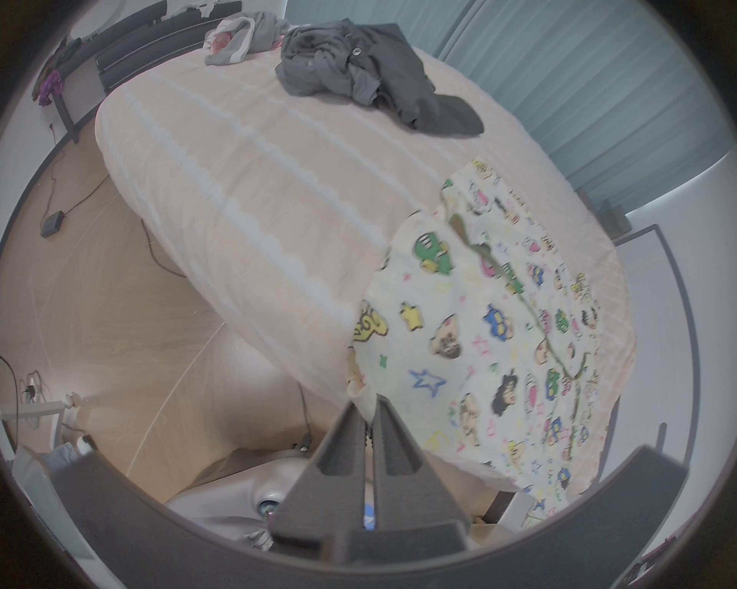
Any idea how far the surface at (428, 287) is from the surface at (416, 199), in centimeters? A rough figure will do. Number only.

11

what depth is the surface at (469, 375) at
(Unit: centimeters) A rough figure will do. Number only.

18

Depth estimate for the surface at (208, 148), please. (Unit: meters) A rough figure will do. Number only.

0.15

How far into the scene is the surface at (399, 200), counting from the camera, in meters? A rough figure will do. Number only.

0.21

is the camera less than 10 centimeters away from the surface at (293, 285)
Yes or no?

no

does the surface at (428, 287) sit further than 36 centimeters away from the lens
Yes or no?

no

